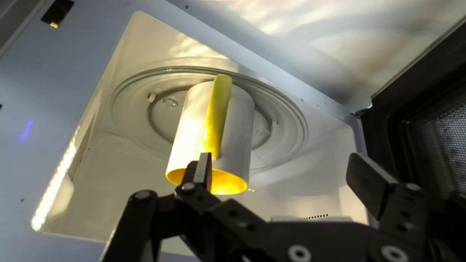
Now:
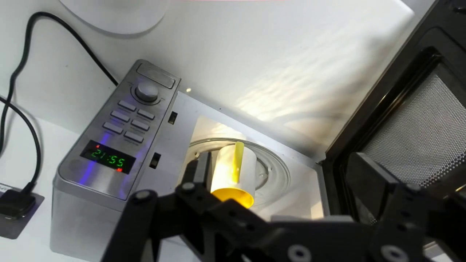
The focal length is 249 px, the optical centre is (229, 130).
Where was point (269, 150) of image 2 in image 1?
[278, 91]
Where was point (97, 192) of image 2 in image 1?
out of view
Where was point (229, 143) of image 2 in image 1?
[205, 78]
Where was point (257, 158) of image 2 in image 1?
[256, 106]
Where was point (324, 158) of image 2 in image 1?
[367, 106]
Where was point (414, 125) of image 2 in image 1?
out of view
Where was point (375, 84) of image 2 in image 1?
out of view
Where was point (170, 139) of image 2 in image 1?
[44, 62]
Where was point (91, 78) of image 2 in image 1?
out of view
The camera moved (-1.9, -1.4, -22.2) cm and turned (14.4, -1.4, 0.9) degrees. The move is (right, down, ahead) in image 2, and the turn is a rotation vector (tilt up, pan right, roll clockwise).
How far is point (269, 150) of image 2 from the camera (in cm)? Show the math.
Same point in image 1: (278, 91)
Lens distortion: small
With the camera's turn undone = (278, 91) rotated by (-14.4, 1.4, -0.9) degrees = (284, 153)
Shift in x = 284 - 269 = 15 px
Pixels from centre = 284 - 229 = 55 px
Depth = (focal length * move right - pixels from centre * move ahead) / shift = (249 * (-1.9) - 55 * (-22.2)) / 15 = (-473.1 - (-1221)) / 15 = 747.9 / 15 = 49.9 cm
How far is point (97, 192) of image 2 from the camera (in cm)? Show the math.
Same point in image 1: out of view, so can't triangulate
Estimated depth: about 26.5 cm
